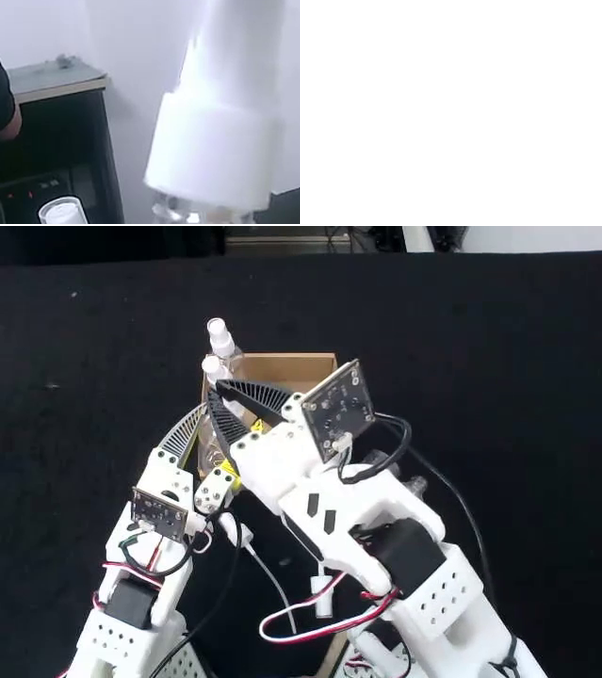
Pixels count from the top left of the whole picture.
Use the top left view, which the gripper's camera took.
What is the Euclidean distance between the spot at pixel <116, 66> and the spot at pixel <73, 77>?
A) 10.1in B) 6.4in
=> B
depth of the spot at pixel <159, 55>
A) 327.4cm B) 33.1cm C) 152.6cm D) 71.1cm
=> C
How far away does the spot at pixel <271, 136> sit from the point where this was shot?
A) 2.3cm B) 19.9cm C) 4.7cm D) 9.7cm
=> D
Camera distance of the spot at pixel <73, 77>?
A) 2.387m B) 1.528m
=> B
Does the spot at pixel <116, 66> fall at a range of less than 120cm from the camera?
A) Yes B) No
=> B
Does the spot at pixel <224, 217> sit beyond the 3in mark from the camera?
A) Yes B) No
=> A
